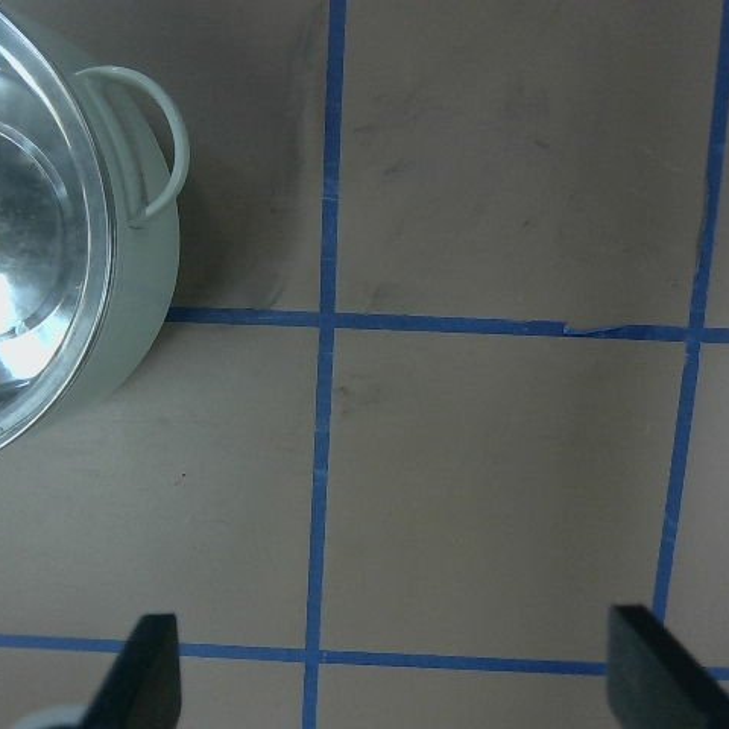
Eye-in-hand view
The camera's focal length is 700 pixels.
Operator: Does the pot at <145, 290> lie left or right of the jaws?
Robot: From what I can see, left.
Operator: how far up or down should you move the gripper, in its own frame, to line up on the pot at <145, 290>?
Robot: Go 0.078 m up.
